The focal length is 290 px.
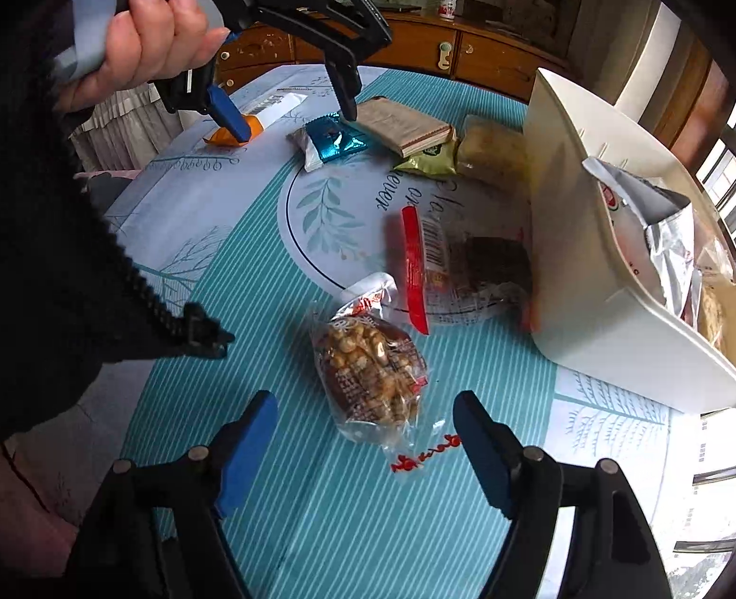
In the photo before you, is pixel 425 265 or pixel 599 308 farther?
pixel 425 265

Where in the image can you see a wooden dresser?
(448, 49)

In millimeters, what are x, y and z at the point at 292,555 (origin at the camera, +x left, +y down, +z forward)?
(37, 123, 96)

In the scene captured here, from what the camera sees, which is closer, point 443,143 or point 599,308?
point 599,308

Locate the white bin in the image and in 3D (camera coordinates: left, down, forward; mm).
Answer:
(596,279), at (-89, -9, 87)

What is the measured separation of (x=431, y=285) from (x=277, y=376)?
9.7cm

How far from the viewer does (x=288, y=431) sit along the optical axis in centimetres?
12.7

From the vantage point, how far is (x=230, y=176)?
21.5 cm

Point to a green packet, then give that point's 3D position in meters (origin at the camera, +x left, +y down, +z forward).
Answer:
(430, 158), at (-0.047, -0.108, 0.200)

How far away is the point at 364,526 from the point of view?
10.6 centimetres

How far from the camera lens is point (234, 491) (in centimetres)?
6.2

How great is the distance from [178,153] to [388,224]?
261 millimetres

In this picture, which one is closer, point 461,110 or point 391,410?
point 391,410

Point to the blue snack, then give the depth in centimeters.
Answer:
(332, 139), 20.6 centimeters

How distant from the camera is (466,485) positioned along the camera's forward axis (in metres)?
0.12

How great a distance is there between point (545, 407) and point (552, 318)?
5.2 cm

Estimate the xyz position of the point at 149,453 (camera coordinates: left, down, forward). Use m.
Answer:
(0.127, 0.087, 0.114)

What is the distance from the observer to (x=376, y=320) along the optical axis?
5.31 inches

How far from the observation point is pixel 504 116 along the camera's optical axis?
0.936 feet

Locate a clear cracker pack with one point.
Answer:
(490,151)

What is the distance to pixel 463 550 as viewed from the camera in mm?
98

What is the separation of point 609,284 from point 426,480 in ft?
0.38

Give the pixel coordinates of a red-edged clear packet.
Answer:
(452, 271)
